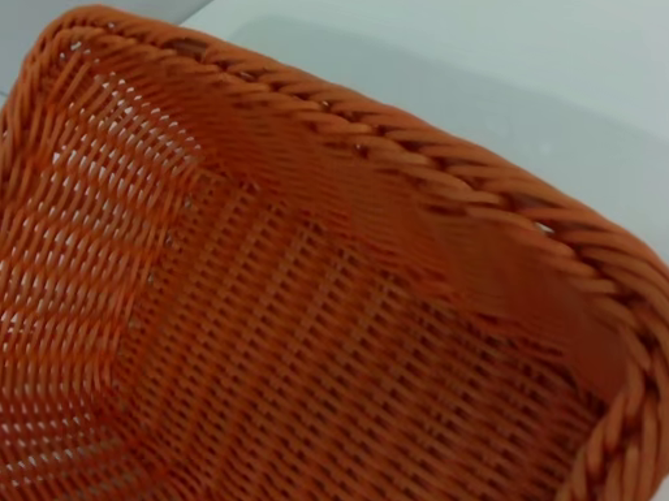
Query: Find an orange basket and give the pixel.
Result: (285, 346)
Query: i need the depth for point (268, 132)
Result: 263 mm
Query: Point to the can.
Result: I'd need a view that shows the can, and this one doesn't.
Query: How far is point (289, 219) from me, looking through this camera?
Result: 322 mm
